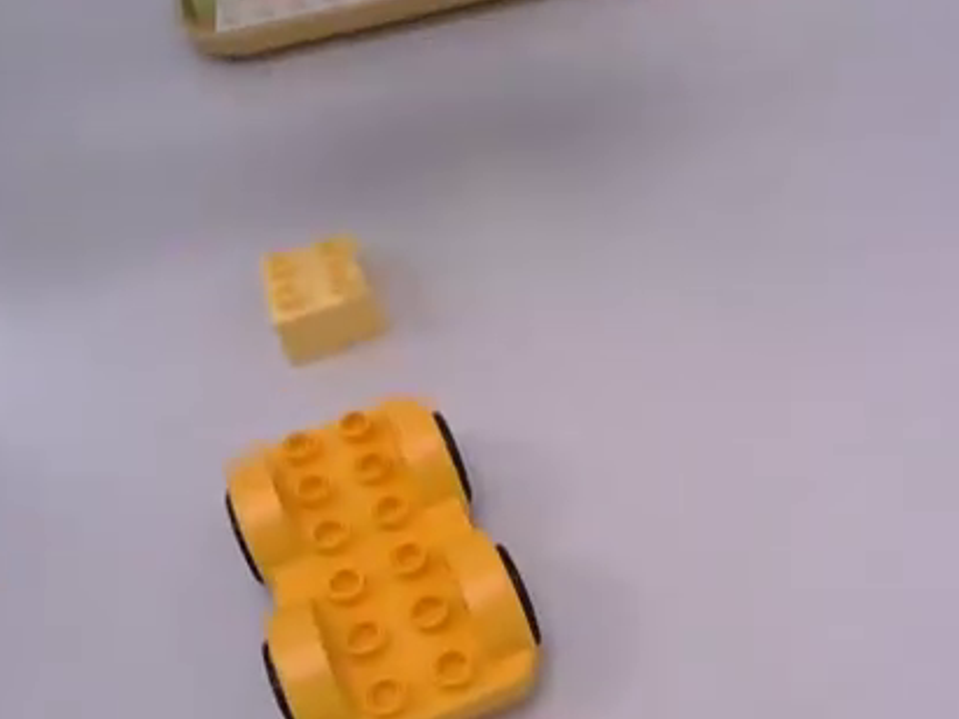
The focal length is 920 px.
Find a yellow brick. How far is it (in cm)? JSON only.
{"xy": [325, 311], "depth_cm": 28.8}
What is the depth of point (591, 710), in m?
0.219
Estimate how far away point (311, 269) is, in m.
0.298
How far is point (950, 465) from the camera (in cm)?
25.0
